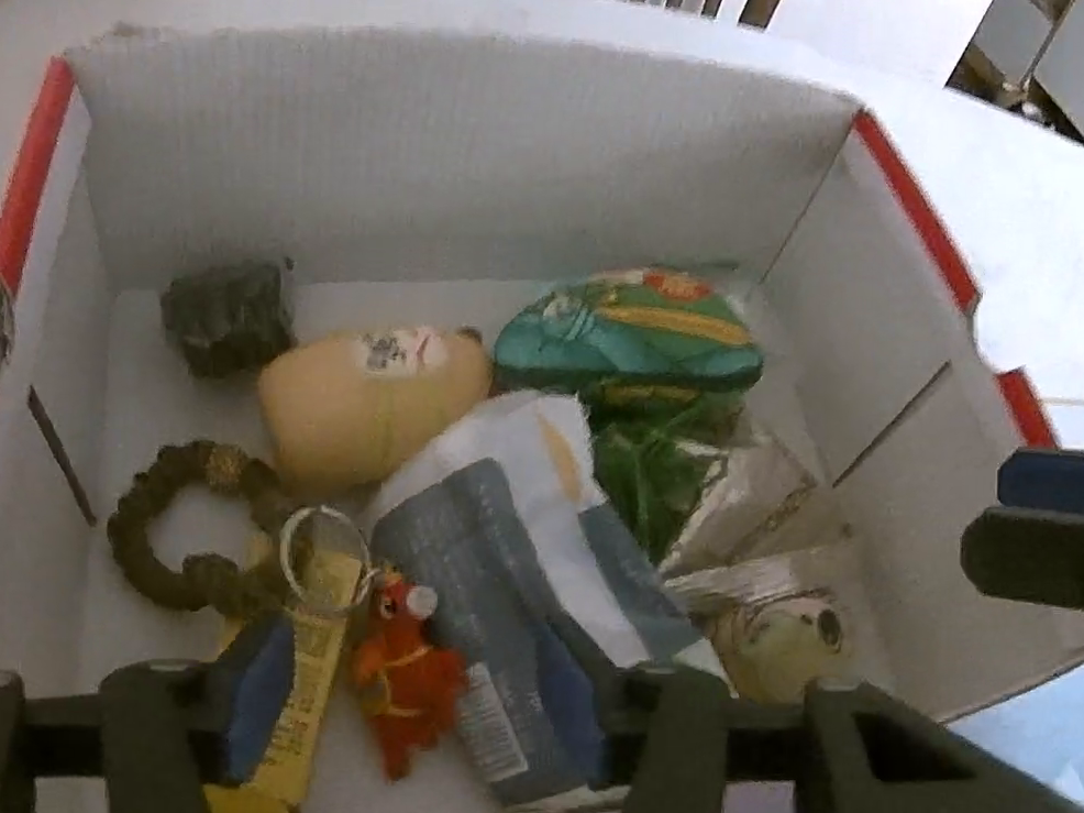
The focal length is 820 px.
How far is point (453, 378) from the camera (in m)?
0.241
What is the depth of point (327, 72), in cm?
23.5
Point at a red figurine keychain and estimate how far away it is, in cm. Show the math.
Location: (411, 676)
Edge pixels: (371, 588), (434, 746)
Span in the image = sqrt((434 - 371)**2 + (746 - 588)**2) = 170 px
Physical span ~ 4.8 cm
Depth = focal length * physical span / span in the image = 820 * 4.8 / 170 = 23.2 cm
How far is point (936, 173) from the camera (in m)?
0.441
